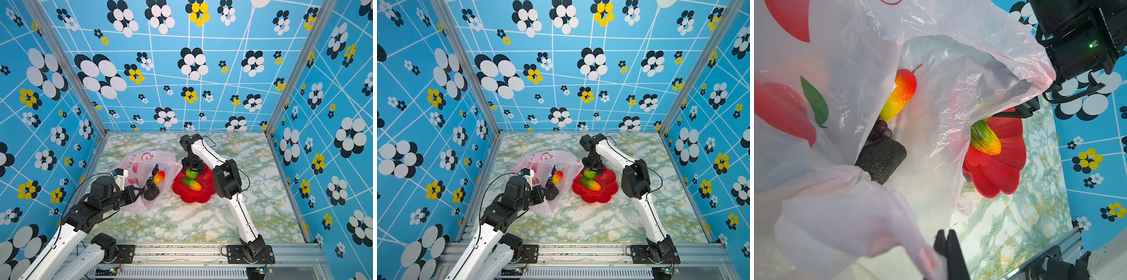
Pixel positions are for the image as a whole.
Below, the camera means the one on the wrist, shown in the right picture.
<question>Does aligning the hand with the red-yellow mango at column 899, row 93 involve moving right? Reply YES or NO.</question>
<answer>NO</answer>
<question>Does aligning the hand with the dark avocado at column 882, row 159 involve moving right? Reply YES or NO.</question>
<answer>NO</answer>
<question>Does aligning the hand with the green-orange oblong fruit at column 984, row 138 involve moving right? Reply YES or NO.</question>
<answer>YES</answer>
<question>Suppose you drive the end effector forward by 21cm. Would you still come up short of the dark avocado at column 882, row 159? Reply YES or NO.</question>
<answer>NO</answer>
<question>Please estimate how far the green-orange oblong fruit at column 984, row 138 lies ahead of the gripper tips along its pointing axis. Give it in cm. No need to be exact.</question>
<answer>25cm</answer>
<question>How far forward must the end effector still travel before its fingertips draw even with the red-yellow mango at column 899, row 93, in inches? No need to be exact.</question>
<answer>7in</answer>
